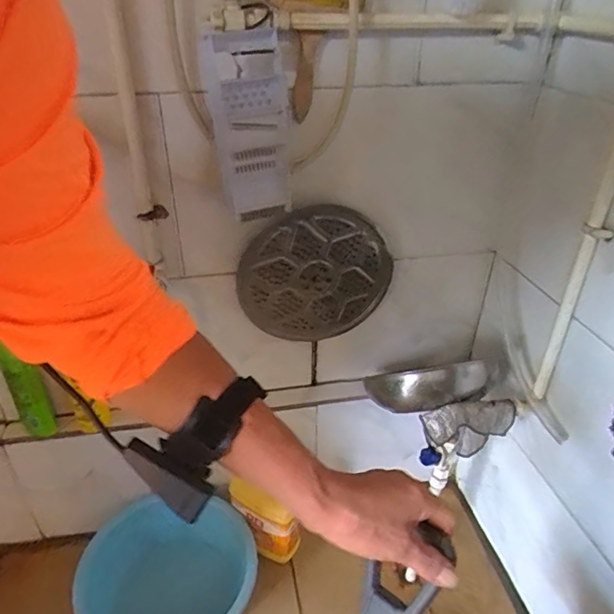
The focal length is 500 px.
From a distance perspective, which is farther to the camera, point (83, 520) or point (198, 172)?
point (83, 520)

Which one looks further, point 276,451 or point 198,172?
point 198,172

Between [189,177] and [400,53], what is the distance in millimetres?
374

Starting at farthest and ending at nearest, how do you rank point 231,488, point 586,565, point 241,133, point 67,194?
point 231,488
point 586,565
point 241,133
point 67,194

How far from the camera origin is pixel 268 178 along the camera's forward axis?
74.7cm

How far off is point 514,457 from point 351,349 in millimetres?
375

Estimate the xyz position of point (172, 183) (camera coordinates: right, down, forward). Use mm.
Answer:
(-206, -190, 774)

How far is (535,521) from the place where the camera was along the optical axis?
93.2cm

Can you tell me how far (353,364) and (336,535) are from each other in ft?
2.307

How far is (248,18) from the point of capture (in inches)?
25.85

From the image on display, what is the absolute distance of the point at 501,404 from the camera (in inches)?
33.62

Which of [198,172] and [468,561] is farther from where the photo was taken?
[468,561]

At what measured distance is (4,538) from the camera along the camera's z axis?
1.027m

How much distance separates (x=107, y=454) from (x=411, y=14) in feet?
3.236

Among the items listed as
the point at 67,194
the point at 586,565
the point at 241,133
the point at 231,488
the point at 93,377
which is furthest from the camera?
the point at 231,488

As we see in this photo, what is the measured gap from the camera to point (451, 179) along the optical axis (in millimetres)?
982

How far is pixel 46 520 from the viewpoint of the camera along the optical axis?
3.411ft

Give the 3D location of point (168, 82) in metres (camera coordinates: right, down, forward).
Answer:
(-0.193, -0.314, 0.705)

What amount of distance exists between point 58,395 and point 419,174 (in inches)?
32.70

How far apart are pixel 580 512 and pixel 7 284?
88.1 centimetres

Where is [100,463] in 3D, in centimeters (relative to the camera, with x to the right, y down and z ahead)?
(-43.0, 32.6, 105.1)

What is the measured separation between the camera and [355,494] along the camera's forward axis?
1.191 ft

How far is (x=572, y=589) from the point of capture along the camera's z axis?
2.819ft
